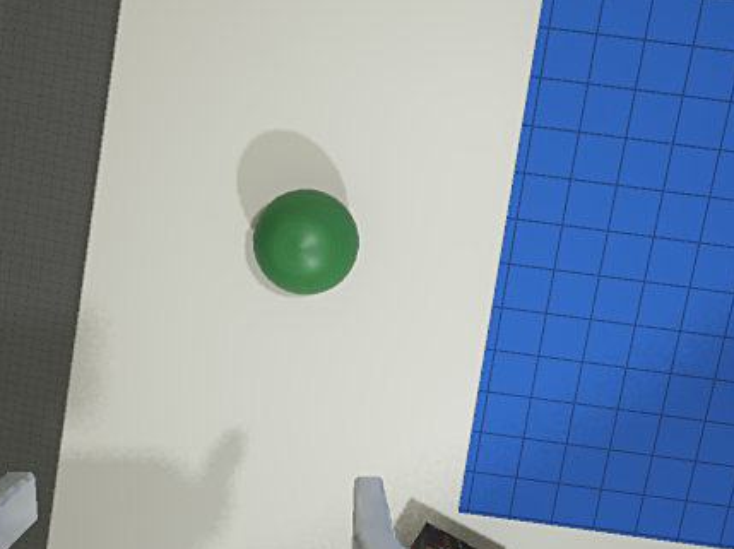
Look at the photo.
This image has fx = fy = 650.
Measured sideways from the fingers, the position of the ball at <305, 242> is 0.8 centimeters right.
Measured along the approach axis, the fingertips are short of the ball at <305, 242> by 22.5 centimeters.
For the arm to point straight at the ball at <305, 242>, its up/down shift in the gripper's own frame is 4.5 centimeters up.
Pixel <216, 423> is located 32.0 centimeters from the end effector's fingertips.
